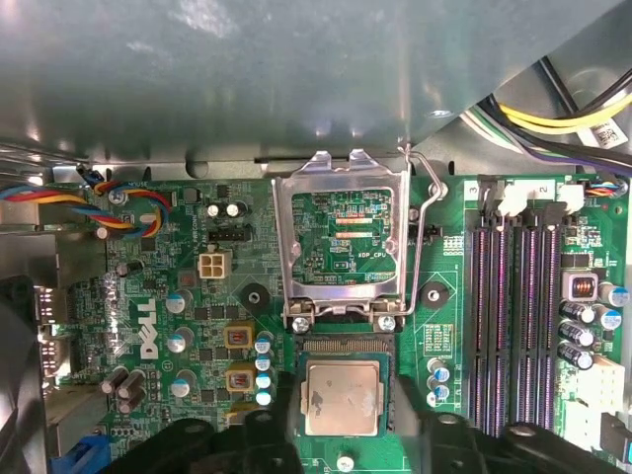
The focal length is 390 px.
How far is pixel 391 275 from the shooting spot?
0.161 meters

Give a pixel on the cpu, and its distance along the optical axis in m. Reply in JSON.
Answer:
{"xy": [343, 397], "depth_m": 0.158}

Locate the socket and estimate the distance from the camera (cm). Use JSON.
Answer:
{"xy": [341, 345], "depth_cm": 16.3}

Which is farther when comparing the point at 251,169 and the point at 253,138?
the point at 251,169

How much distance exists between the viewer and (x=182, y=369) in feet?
0.546

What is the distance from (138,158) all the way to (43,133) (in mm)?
50

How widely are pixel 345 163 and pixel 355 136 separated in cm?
1.7

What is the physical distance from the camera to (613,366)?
0.151m

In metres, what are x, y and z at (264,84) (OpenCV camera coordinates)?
(-0.009, -0.028, 0.068)

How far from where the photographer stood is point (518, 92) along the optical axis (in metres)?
0.165

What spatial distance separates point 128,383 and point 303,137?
12.2 cm

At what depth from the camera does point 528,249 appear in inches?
6.11

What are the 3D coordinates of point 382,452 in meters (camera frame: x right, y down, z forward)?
(0.029, 0.091, 0.168)

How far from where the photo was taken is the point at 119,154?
0.144 metres

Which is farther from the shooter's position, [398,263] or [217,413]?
[217,413]

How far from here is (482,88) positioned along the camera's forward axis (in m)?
0.072

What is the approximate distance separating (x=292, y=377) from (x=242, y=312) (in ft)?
0.116

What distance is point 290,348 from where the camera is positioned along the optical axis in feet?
0.542
